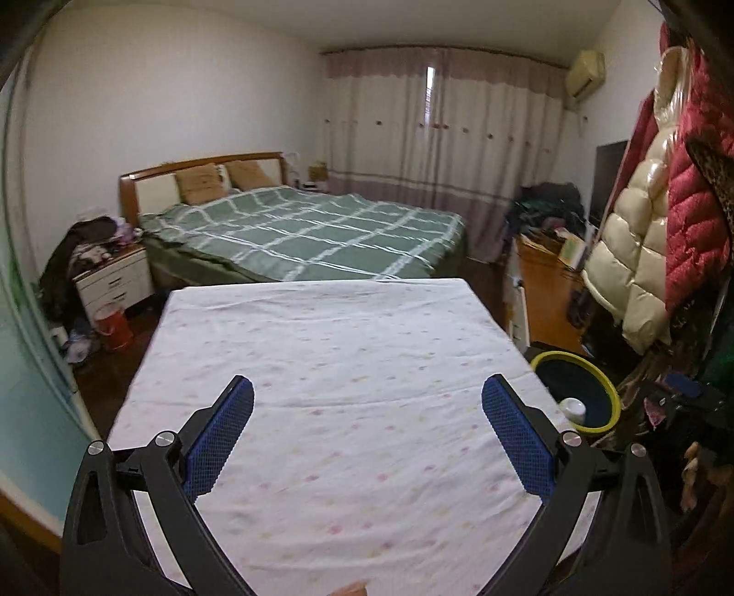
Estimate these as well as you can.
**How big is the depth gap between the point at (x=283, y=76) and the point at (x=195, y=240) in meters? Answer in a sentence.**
With the point at (x=195, y=240) set to zero depth, the point at (x=283, y=76) sits at 1.05m.

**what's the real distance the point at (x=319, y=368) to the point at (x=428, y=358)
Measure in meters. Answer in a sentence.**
The distance from the point at (x=319, y=368) to the point at (x=428, y=358) is 0.17m.

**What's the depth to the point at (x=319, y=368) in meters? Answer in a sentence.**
The distance between the camera and the point at (x=319, y=368) comes out to 0.39m.

